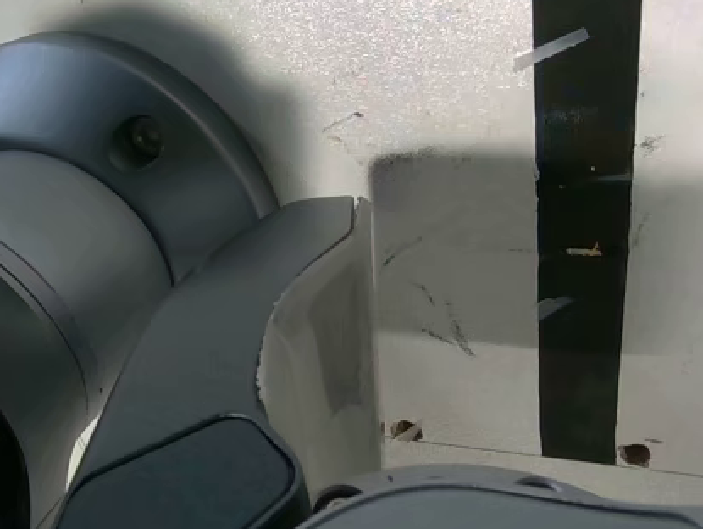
Depth of the surface at <270, 36> minus depth of the surface at <154, 412>?
(1) 6 inches (2) 3 inches
(2)
how far away is the surface at <680, 311> from the camera in this shot
Roughly is fine.
6 inches
Straight-line distance, the surface at <177, 26> to the surface at <270, 36>? Roughly is fine.
1 inch
Who is nearer to the camera, the surface at <564, 314> or the surface at <61, 322>?
(1) the surface at <564, 314> (2) the surface at <61, 322>
(2)
